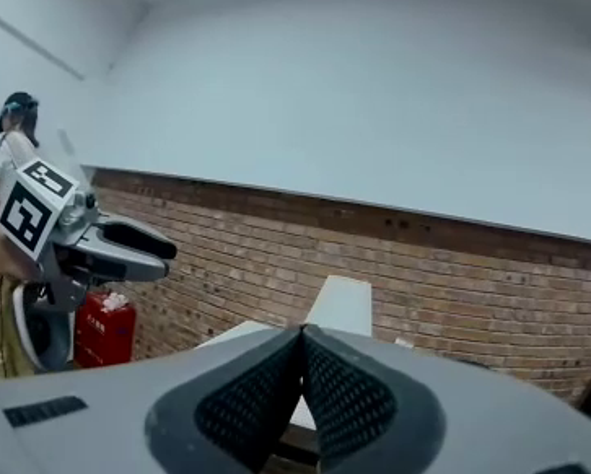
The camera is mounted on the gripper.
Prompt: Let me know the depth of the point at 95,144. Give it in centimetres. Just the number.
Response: 159.5

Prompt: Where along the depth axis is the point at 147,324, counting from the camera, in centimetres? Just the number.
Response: 147.7

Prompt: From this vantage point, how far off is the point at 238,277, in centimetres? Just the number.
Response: 131.9

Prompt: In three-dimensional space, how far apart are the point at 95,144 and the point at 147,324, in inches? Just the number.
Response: 57.2

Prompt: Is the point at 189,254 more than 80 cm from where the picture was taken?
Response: yes

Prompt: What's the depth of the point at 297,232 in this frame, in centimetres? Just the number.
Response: 124.7

